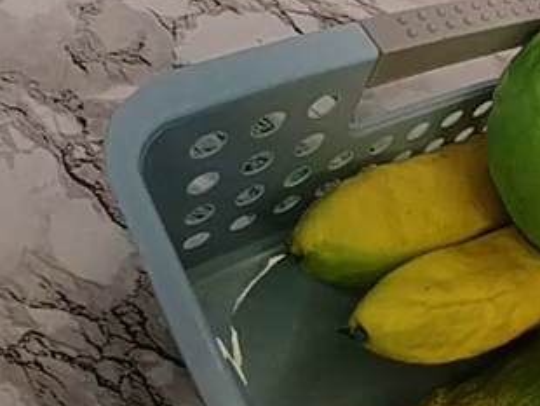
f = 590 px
Compute the depth of pixel [513, 25] in camera coordinates. Answer in inches. Number only. 5.4
Compute the depth of pixel [415, 173] in camera coordinates. Answer in inches. Number only. 6.0
Compute the depth of pixel [411, 119] in camera coordinates. Answer in inches. Number only. 6.1
Compute the depth of pixel [486, 291] in camera coordinates. Answer in inches. Number only. 5.3
Compute the depth of pixel [425, 338] in camera coordinates. Answer in inches. Number only. 5.3
Compute the depth of pixel [457, 190] in camera coordinates. Answer in inches. Number only. 5.8
